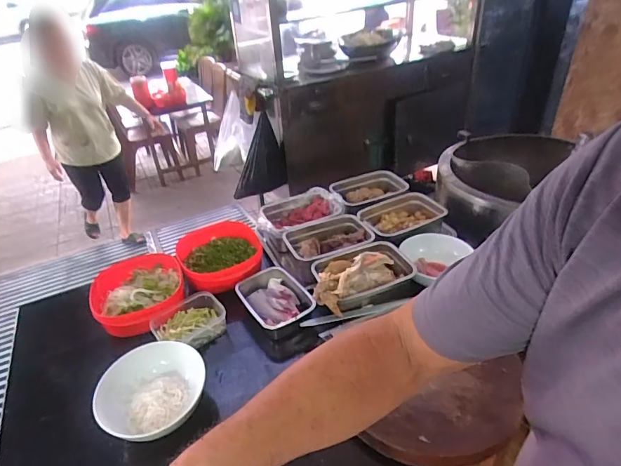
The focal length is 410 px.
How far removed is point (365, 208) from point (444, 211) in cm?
19.7

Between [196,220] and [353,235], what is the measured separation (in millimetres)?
1814

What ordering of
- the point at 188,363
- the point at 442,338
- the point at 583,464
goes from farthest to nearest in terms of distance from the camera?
the point at 188,363
the point at 442,338
the point at 583,464

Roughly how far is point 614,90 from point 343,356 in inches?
53.71

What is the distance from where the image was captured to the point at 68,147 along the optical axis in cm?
203.6

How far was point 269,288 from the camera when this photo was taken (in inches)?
38.19

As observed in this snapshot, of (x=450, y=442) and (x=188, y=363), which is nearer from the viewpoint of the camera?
(x=450, y=442)

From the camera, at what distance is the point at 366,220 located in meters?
1.093

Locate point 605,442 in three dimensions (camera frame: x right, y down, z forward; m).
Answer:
(0.169, 0.121, 0.251)

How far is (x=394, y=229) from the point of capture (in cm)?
110.0

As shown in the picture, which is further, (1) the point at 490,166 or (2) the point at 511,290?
(1) the point at 490,166

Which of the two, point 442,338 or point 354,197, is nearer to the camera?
point 442,338

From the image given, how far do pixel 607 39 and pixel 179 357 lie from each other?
143.5cm

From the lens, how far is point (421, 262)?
1.002m

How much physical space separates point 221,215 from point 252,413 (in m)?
2.457

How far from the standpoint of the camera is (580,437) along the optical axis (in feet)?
0.904

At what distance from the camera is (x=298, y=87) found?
1.855 metres

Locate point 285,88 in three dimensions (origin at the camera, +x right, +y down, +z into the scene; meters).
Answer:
(-0.111, -0.632, 1.812)

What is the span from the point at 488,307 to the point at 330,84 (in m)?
1.757

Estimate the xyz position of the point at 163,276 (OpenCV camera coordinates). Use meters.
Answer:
(-0.369, 0.110, 1.010)

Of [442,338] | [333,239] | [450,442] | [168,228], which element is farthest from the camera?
[168,228]

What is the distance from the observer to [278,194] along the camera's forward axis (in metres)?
2.029

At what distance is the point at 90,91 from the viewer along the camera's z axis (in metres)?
1.953
